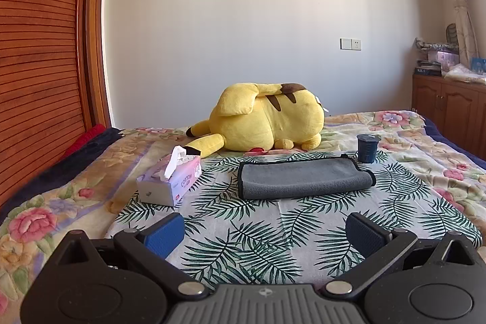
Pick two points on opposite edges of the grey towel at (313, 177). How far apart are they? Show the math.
Physical size: about 28.0 cm
Edge pixels: (238, 182), (373, 174)
Apparent size = sqrt((373 - 238)^2 + (182 - 174)^2) = 135 px
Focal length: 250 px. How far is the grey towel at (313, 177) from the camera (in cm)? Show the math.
Depth = focal length * physical size / apparent size = 250 * 28.0 / 135 = 51.9 cm
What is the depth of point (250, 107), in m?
0.746
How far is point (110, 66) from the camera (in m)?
1.568
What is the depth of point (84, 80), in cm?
72.7
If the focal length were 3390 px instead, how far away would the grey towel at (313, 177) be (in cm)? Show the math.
Depth = focal length * physical size / apparent size = 3390 * 28.0 / 135 = 703.1 cm
